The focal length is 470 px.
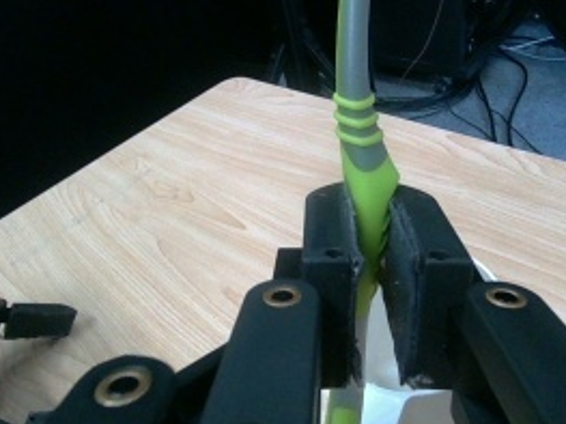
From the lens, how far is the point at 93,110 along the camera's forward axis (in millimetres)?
1046

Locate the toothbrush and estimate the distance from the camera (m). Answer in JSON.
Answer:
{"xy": [371, 168], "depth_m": 0.095}

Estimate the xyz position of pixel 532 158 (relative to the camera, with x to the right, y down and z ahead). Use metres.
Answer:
(0.211, -0.045, 0.378)

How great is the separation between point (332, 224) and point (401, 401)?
0.10 m

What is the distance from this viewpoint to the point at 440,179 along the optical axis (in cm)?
38.5

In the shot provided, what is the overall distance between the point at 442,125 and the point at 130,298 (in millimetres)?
1286

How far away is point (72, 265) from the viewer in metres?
0.41

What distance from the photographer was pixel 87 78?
1.02 metres

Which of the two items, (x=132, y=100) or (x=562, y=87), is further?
(x=562, y=87)

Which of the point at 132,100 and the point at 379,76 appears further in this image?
the point at 379,76

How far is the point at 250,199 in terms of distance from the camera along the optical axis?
0.42m

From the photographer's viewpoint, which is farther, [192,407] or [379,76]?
[379,76]

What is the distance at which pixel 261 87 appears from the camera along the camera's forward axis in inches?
23.20

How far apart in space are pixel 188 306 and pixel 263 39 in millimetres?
1238

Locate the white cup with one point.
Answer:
(403, 422)

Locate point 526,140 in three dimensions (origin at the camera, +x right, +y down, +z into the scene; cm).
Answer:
(70.5, -20.6, 129.8)

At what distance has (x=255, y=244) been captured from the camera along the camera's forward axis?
381mm

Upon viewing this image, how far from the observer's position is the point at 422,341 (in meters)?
0.08

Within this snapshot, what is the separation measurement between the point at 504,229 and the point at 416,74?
142.7 cm
